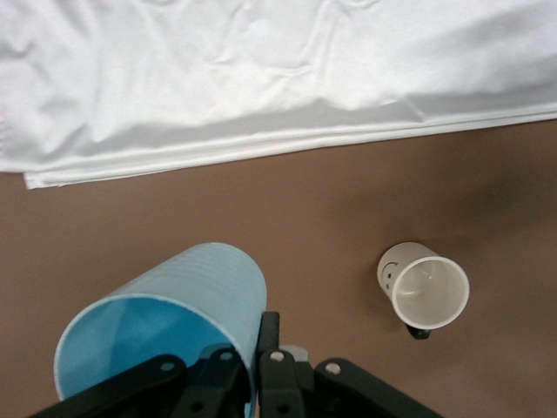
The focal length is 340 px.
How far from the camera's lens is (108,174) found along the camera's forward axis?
46.1cm

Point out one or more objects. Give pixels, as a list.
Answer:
- blue cup (175,305)

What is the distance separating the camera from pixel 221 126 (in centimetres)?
44.8

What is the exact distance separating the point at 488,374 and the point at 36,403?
712mm

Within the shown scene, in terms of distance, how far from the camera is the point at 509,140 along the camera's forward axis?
45.3cm

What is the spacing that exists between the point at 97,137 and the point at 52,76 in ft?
0.314

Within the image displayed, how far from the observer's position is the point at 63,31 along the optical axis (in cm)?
43.2

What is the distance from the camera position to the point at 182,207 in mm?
474

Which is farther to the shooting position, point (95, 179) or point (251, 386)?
point (95, 179)

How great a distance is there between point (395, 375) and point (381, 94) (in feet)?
1.370

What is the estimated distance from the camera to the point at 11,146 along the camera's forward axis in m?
0.452

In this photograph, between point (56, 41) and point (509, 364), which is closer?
point (56, 41)

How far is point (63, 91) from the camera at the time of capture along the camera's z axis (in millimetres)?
444

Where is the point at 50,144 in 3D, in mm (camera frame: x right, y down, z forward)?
(-312, -93, 451)

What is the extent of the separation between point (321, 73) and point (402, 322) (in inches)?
14.75

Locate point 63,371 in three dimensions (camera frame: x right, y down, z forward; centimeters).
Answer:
(-7.9, 5.8, 12.2)

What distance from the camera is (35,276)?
49.5cm
